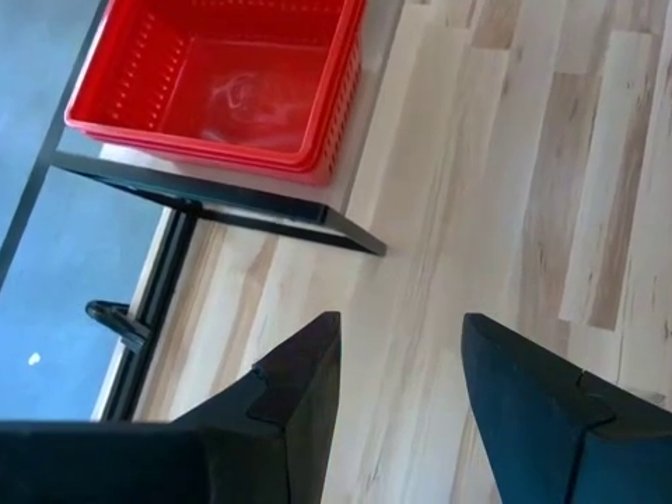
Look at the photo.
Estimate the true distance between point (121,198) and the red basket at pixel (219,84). 56.8 inches.
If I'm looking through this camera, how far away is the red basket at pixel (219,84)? 12.9 inches.
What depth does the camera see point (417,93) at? 18.0 inches.
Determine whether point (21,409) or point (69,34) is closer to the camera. Point (21,409).
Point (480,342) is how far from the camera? 3.5 inches.
